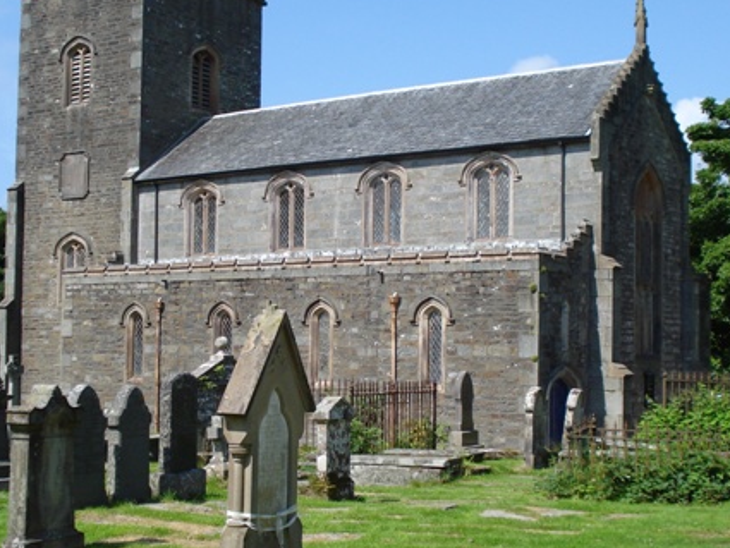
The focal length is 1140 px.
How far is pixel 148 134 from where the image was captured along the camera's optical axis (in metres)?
39.4

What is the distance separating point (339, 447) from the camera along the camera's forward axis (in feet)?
57.9

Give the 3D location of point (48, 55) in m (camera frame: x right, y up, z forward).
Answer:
(-11.56, 7.98, 41.90)

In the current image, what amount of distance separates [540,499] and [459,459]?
4195 millimetres

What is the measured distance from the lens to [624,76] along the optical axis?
30.9 m

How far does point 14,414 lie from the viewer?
12.3 metres

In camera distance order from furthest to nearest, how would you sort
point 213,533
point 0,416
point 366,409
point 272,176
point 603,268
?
point 272,176
point 603,268
point 366,409
point 0,416
point 213,533

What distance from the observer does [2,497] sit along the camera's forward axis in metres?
17.4

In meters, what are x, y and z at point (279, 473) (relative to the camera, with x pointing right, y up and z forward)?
(-0.68, -1.58, 9.04)

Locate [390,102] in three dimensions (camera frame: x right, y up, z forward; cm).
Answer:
(81, 537, 3570)

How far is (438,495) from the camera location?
17927mm

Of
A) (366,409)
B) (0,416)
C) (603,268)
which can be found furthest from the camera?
(603,268)

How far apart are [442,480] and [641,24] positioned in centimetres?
1793

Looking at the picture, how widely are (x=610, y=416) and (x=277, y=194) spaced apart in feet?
41.4

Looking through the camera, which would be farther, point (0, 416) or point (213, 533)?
point (0, 416)

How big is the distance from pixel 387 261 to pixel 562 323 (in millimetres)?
4635

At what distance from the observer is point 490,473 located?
71.0ft

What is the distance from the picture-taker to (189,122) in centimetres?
4114

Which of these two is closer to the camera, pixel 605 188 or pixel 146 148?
pixel 605 188

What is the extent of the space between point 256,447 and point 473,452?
1498 centimetres

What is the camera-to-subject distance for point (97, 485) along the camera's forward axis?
16194 mm

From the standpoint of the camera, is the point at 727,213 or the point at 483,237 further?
the point at 727,213

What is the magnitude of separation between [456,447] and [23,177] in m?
24.3
